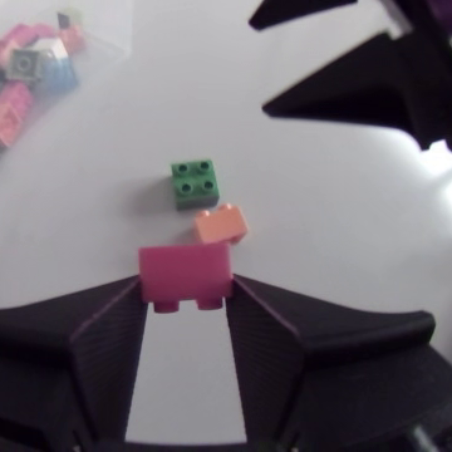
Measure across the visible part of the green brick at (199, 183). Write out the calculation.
Physical size ≈ 3.2 cm
Endpoints: (173, 188), (217, 181)
Size in pixels = √((217 - 173)² + (188 - 181)²) = 45 px
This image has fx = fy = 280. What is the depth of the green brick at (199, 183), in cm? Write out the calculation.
Depth = focal length × physical size / size in pixels = 280 × 3.2 / 45 = 19.9 cm
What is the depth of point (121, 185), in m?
0.225
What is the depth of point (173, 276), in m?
0.094
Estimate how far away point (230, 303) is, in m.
0.097
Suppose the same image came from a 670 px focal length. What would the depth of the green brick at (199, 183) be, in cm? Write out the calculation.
Depth = focal length × physical size / size in pixels = 670 × 3.2 / 45 = 47.6 cm
